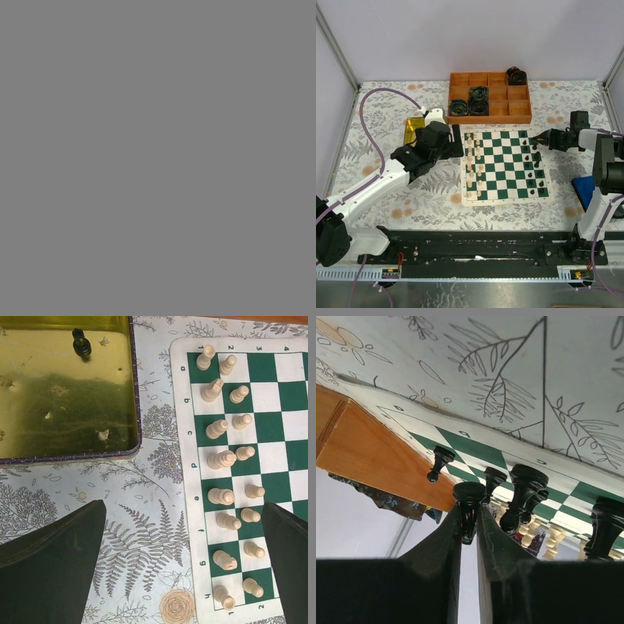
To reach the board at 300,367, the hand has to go right.
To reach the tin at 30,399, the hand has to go left.
